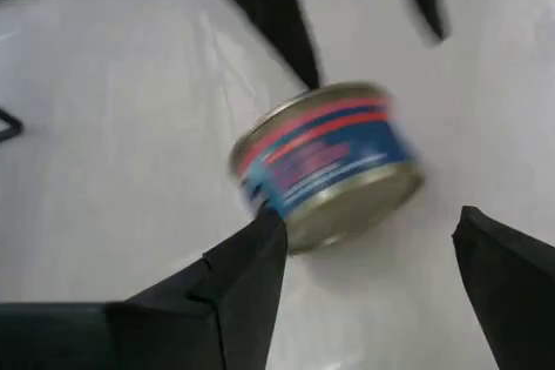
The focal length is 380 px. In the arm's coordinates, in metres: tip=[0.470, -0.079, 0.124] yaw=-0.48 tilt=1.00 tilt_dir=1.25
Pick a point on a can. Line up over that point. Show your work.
Can: pixel (324, 166)
Spot straight below the gripper: (402, 316)
Gap right in the image ≈ -0.019 m
Gap up in the image ≈ 0.036 m
Image right, in the arm's axes = (cos(yaw), sin(yaw)) = (cos(-0.48), sin(-0.48)) = (0.887, -0.462)
Image up, in the arm's axes = (-sin(yaw), cos(yaw)) = (0.462, 0.887)
Move = gap right × image right + gap up × image up = -0.019 × (0.887, -0.462) + 0.036 × (0.462, 0.887) = (0.000, 0.041) m
Target = tip + move = (0.470, -0.079) + (0.000, 0.041) = (0.470, -0.038) m
Length of the move = √(0.000² + 0.041²) = 0.041 m
Lined up before the move (within 0.02 m)? 0.041 ≥ 0.02, so no
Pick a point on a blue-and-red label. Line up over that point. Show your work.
Blue-and-red label: pixel (334, 142)
Spot straight below the gripper: (402, 316)
Gap right in the image ≈ -0.013 m
Gap up in the image ≈ 0.045 m
Image right, in the arm's axes = (cos(yaw), sin(yaw)) = (cos(-0.48), sin(-0.48)) = (0.887, -0.462)
Image up, in the arm's axes = (-sin(yaw), cos(yaw)) = (0.462, 0.887)
Move = gap right × image right + gap up × image up = -0.013 × (0.887, -0.462) + 0.045 × (0.462, 0.887) = (0.009, 0.046) m
Target = tip + move = (0.470, -0.079) + (0.009, 0.046) = (0.479, -0.033) m
Length of the move = √(0.009² + 0.046²) = 0.047 m
Lined up before the move (within 0.02 m)? 0.047 ≥ 0.02, so no
